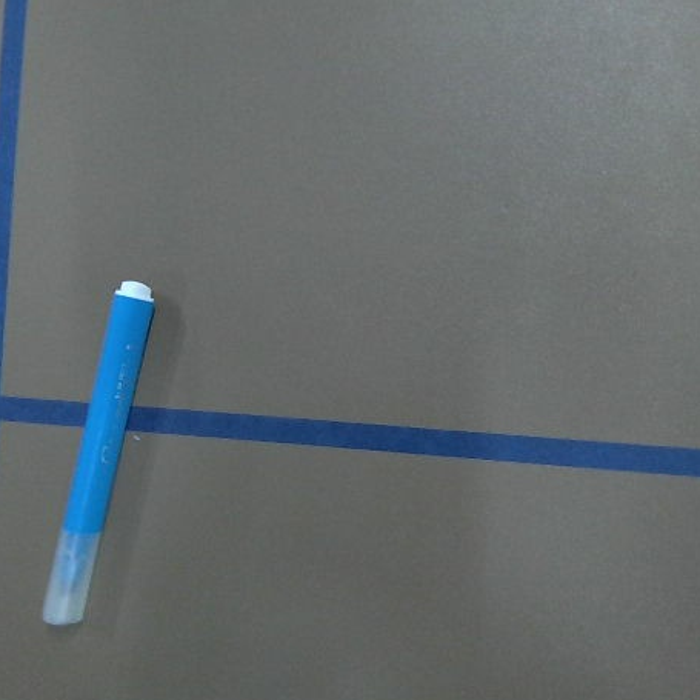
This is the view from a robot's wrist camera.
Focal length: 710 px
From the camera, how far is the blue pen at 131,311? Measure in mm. 271 mm, roughly.
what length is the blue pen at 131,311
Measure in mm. I'd guess 133 mm.
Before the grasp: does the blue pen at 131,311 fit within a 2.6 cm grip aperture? Yes.
